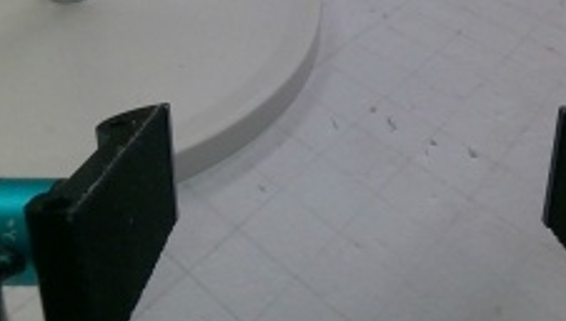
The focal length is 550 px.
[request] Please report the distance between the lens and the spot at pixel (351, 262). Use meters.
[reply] 0.160 meters
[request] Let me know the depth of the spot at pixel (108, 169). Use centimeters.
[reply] 8.1 centimeters
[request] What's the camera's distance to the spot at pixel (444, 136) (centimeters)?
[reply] 19.4 centimeters
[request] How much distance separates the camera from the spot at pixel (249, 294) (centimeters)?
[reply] 15.2 centimeters
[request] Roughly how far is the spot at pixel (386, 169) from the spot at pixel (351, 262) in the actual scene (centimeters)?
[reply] 3.8 centimeters
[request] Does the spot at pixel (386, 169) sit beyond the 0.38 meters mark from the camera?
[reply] no
